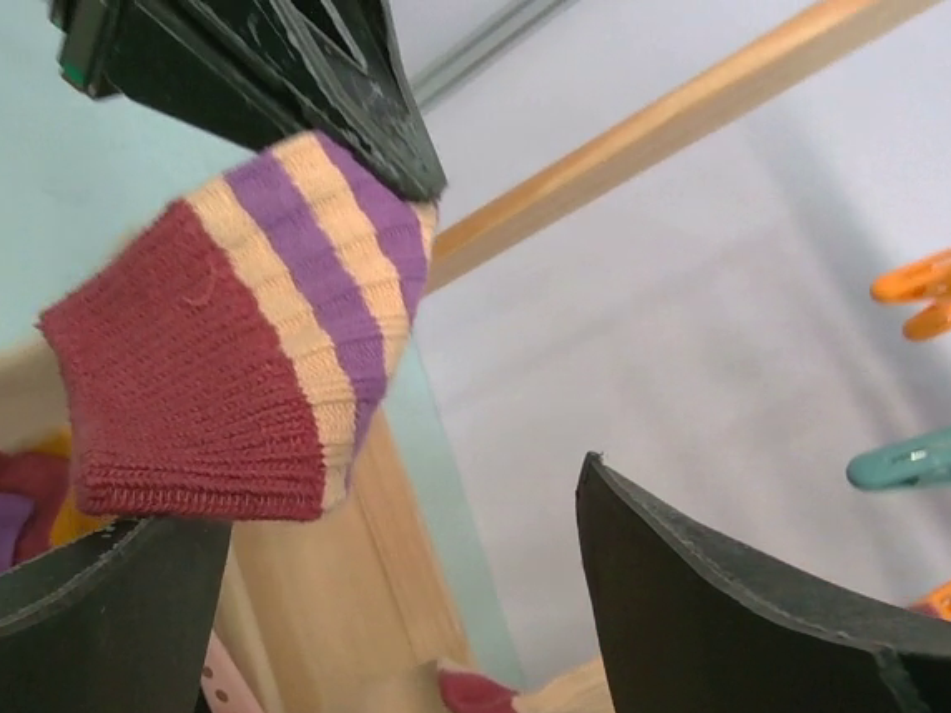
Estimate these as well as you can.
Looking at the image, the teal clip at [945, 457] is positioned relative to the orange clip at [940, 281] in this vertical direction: down.
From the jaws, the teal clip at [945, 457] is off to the right as seen in the photo.
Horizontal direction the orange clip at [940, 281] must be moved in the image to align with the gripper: left.
